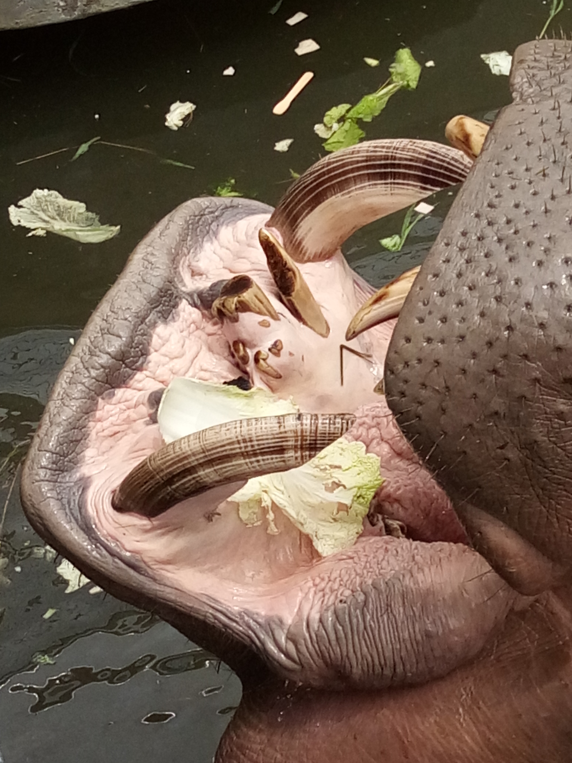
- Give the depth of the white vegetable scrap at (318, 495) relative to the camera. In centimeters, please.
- 149 centimeters
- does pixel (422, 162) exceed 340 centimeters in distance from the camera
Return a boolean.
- False
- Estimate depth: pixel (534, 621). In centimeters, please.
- 132 centimeters
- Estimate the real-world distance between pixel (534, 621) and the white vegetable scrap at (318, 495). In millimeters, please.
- 265 millimeters
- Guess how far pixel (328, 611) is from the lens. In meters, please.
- 1.34 meters
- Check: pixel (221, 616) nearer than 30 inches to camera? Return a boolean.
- False
